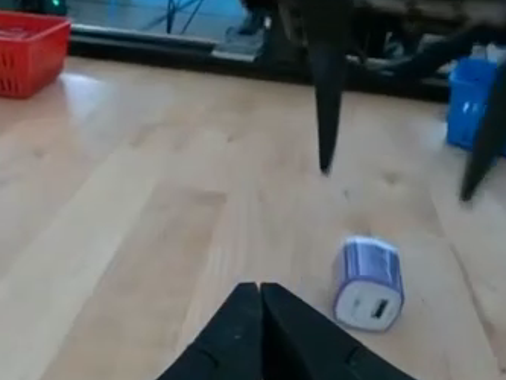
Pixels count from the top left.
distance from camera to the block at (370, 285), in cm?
21.9 centimeters.
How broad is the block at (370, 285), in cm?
2.9 centimeters.
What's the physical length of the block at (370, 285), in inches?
1.7 inches.
